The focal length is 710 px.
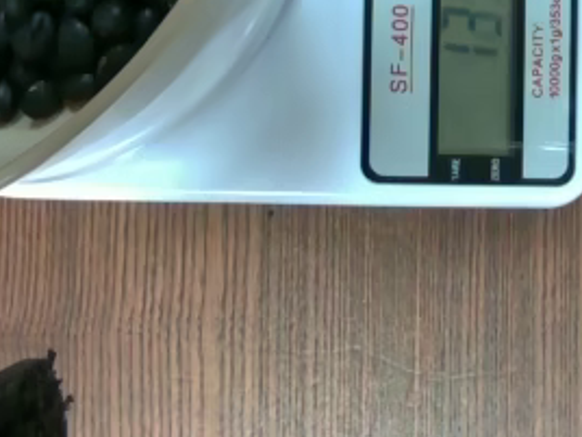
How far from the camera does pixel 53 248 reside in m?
0.21

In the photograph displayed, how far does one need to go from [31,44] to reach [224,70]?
0.140 feet

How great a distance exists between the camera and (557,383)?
0.20 metres

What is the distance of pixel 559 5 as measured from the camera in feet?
0.56

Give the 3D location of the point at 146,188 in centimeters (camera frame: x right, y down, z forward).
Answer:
(-3.5, -0.8, 18.3)

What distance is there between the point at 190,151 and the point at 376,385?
0.275 ft

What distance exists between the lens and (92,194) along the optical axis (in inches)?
7.37

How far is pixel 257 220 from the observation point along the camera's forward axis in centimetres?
20.4

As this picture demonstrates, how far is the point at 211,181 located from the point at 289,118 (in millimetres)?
25

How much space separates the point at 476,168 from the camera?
17.5cm

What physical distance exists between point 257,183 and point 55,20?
0.191ft

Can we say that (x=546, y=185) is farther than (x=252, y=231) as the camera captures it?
No

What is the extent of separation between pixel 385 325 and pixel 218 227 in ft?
0.18

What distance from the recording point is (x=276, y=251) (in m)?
0.20

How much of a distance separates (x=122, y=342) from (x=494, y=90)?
4.94 inches

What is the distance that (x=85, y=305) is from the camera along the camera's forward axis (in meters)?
0.21

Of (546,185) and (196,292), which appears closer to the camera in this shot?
(546,185)

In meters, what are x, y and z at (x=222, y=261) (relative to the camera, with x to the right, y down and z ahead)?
(-0.018, 0.012, 0.207)

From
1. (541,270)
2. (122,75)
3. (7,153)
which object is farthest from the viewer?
(541,270)

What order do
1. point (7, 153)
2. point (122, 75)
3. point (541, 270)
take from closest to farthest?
1. point (122, 75)
2. point (7, 153)
3. point (541, 270)

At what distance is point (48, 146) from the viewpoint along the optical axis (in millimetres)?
103

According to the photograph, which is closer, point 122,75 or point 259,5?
point 122,75

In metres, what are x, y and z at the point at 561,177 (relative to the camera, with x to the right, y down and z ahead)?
(0.069, -0.010, 0.173)
